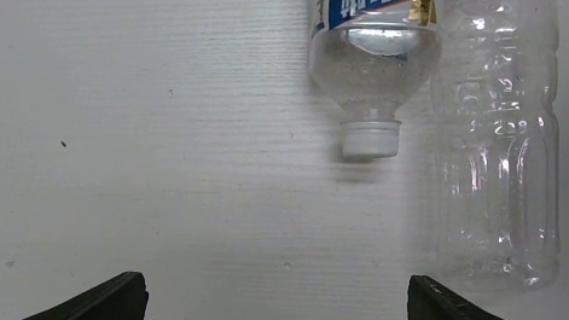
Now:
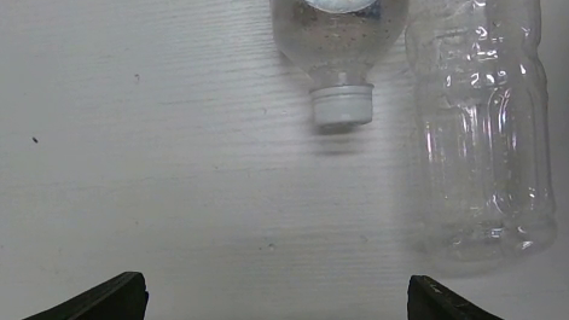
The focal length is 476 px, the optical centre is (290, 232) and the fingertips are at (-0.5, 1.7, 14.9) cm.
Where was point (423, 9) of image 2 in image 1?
[454, 57]
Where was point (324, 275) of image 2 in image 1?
[335, 296]
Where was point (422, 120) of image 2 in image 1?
[442, 157]
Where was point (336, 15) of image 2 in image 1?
[377, 56]
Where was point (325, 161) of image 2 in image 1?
[345, 187]
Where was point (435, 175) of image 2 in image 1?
[449, 209]
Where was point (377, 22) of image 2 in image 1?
[413, 66]
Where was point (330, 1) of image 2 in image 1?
[374, 44]
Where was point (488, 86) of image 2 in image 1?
[509, 134]
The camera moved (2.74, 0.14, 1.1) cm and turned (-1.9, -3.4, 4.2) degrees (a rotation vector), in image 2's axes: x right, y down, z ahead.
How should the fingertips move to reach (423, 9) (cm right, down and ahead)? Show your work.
Same point in image 1: (454, 57)
Lens distortion: small
With the camera's turn undone = (454, 57) rotated by (1.9, 3.4, -4.2) degrees = (474, 22)
Disparity in x = 474 − 423 = 51 px
Pixels from centre = 474 − 290 = 184 px
Depth = (focal length × move right − pixels from centre × move ahead) / disparity = (476 × 2.74 − 184 × 1.1) / 51 = (1304.24 − 202.4) / 51 = 1101.84 / 51 = 21.6 cm
Right of the camera ≈ 6.1 cm
Down from the camera ≈ -10.3 cm
From the fingertips = (right, down, depth) − fingertips = (6.1, -10.3, 21.6) − (-0.5, 1.7, 14.9) = (6.6, -12.0, 6.7) cm
Is that point where the fingertips would close? no
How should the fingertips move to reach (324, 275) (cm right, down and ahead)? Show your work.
Same point in image 1: (335, 296)
Lens distortion: small
With the camera's turn undone = (335, 296) rotated by (1.9, 3.4, -4.2) degrees = (367, 276)
Disparity in x = 367 − 324 = 43 px
Pixels from centre = 367 − 290 = 77 px
Depth = (focal length × move right − pixels from centre × move ahead) / disparity = (476 × 2.74 − 77 × 1.1) / 43 = (1304.24 − 84.7) / 43 = 1219.54 / 43 = 28.4 cm
Right of the camera = (x − centre x) × depth / focal length = (324 − 290) × 28.4 / 476 = 2.0 cm
Down from the camera = (y − centre y) × depth / focal length = (275 − 232) × 28.4 / 476 = 2.6 cm
From the fingertips = (right, down, depth) − fingertips = (2.0, 2.6, 28.4) − (-0.5, 1.7, 14.9) = (2.5, 0.9, 13.5) cm
Is that point where the fingertips would close? no
